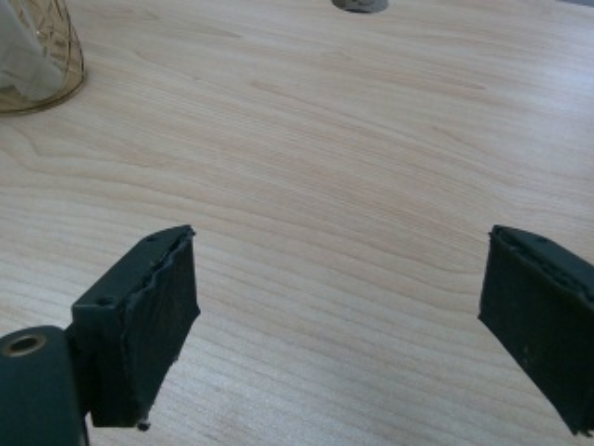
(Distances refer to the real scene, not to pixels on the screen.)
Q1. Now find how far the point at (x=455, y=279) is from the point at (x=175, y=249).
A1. 12.4 centimetres.

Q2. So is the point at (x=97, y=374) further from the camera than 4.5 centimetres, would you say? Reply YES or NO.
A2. YES.

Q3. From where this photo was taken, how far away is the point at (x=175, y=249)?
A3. 8.7 centimetres.

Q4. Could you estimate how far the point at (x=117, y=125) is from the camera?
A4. 22.6 centimetres.

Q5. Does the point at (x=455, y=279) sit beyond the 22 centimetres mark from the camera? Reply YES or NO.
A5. NO.

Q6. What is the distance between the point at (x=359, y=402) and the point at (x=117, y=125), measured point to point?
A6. 19.1 centimetres.

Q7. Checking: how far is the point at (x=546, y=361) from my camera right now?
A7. 7.6 centimetres.

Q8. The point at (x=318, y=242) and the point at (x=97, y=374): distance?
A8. 12.0 centimetres.

